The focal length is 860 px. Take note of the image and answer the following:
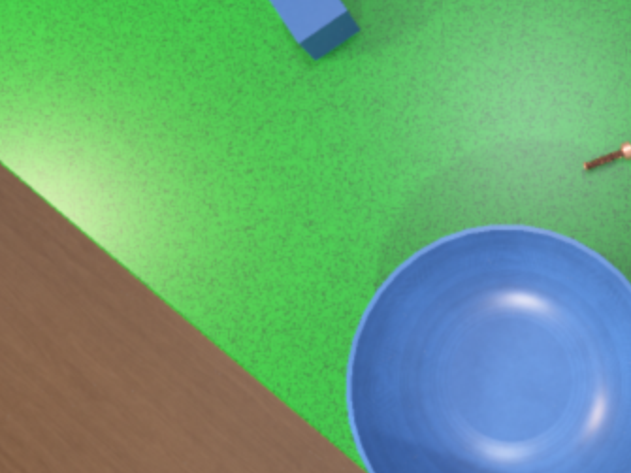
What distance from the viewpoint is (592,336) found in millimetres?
534

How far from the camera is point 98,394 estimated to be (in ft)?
4.644

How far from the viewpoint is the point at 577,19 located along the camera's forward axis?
1.865ft

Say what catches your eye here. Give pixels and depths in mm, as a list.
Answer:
- bowl (507,389): 555 mm

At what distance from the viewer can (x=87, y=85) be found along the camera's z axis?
2.194 feet

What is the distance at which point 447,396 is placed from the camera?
0.565m

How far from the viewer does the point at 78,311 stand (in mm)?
1440
